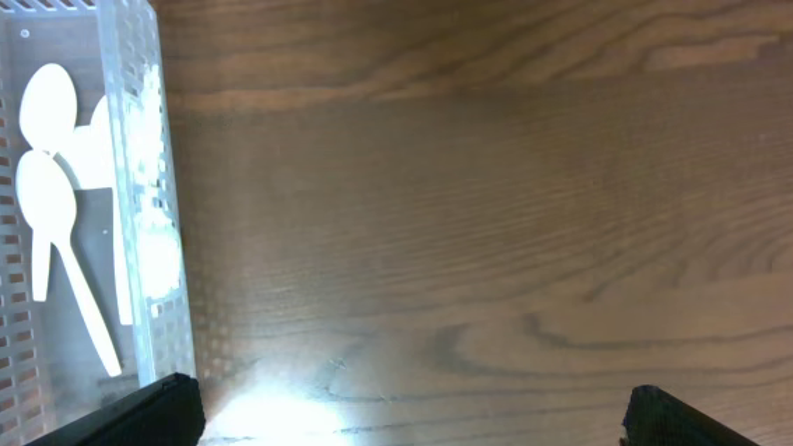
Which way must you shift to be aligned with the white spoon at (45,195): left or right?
left
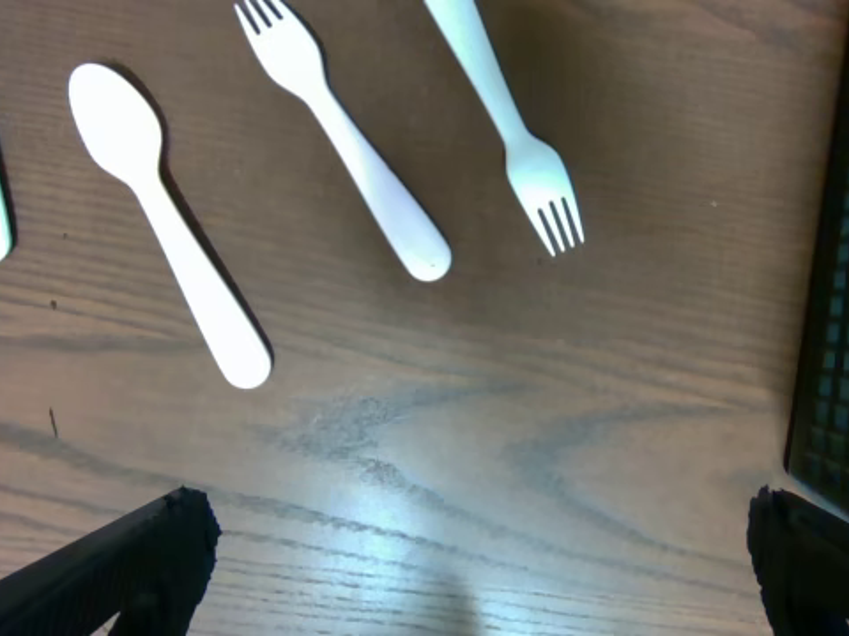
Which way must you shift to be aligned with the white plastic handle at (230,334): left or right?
left
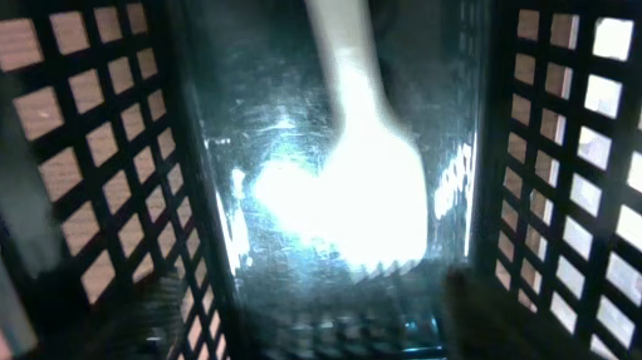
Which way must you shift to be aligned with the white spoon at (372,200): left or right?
right
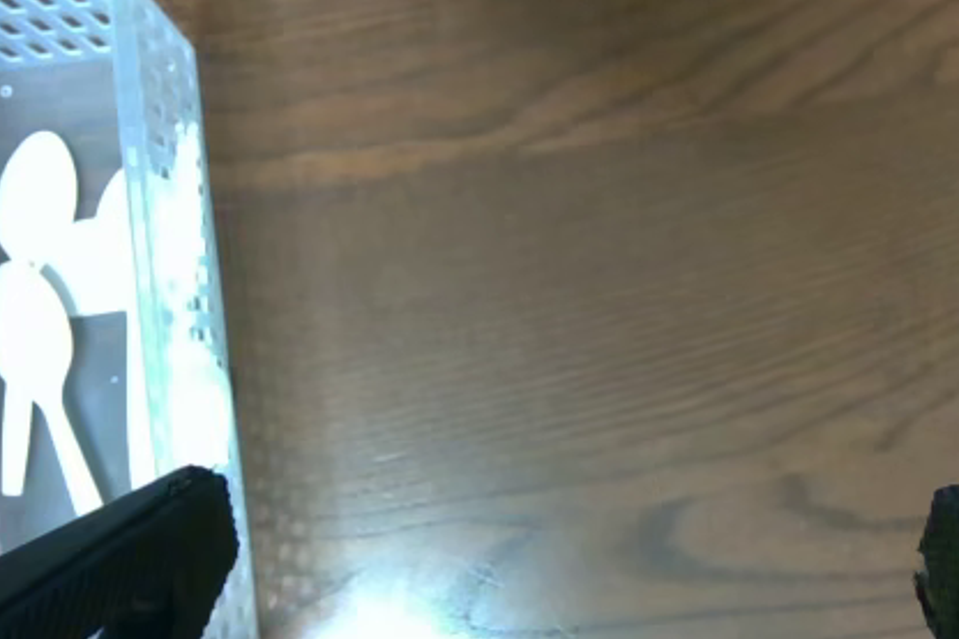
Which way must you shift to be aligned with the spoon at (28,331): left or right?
left
